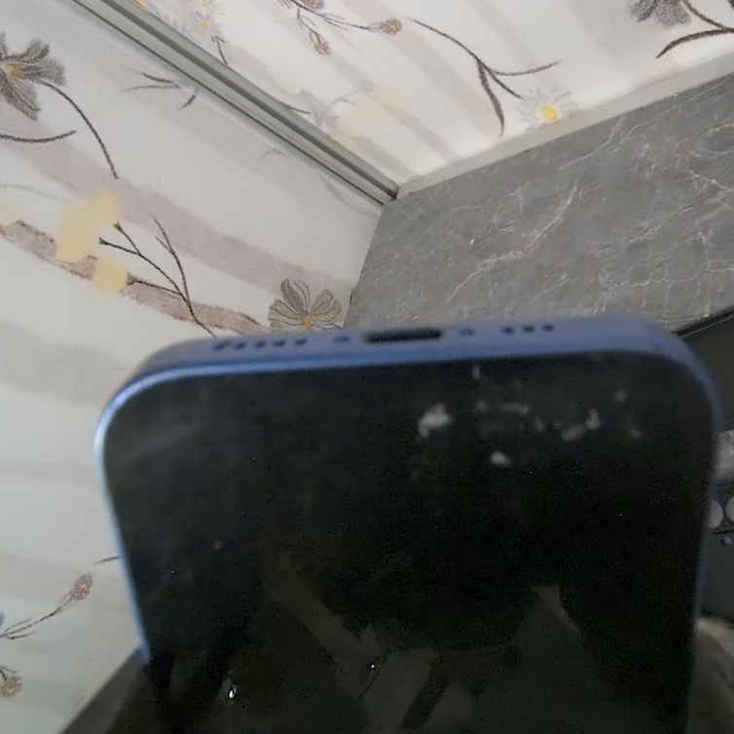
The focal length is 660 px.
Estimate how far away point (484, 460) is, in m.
0.074
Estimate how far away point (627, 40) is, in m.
0.594
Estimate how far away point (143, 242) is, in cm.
77.7
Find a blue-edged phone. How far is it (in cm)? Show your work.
Pixel: (413, 513)
Opposite edges: (139, 615), (693, 615)
Apparent span = 693 − 139 = 554 px
Physical span ≈ 6.8 cm
Depth = focal length × physical span / apparent span = 660 × 6.8 / 554 = 8.1 cm
